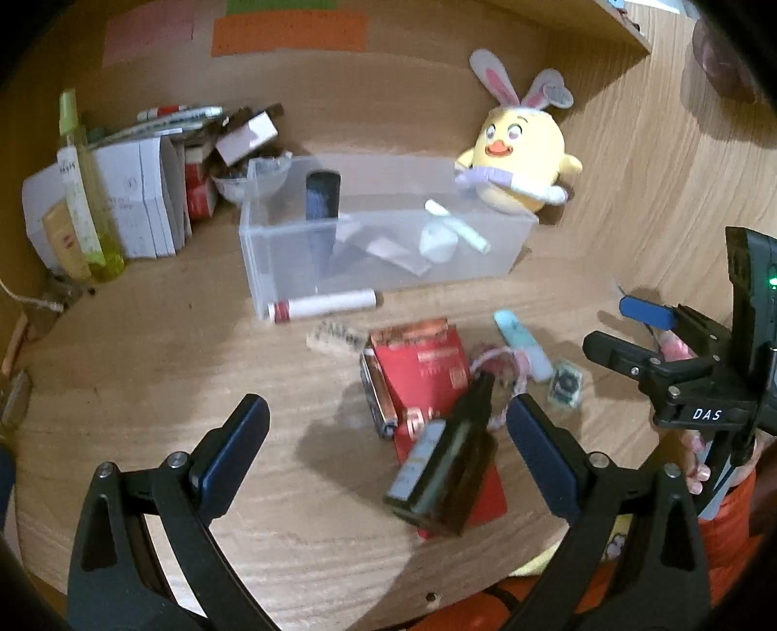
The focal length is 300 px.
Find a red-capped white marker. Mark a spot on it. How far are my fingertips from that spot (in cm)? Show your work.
Where the fingertips would meet: pixel (388, 392), depth ~ 13.1 cm
Red-capped white marker: pixel (323, 306), depth ~ 22.2 cm
Ahead = object depth - fingertip depth = 22.2 - 13.1 = 9.1 cm
Right of the fingertips ~ -5.0 cm
Down from the fingertips ~ -4.1 cm
Straight-line distance = sqrt(ahead**2 + right**2 + down**2) = sqrt(9.1**2 + (-5.0)**2 + (-4.1)**2) = 11.2 cm
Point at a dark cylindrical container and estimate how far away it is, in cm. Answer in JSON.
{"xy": [320, 197], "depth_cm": 19.9}
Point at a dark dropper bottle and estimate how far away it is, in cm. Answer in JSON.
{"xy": [449, 466], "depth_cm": 11.5}
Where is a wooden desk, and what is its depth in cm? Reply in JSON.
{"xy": [160, 369], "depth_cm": 16.9}
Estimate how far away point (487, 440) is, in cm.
12.6
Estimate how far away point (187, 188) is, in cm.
26.1
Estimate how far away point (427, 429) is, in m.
0.13
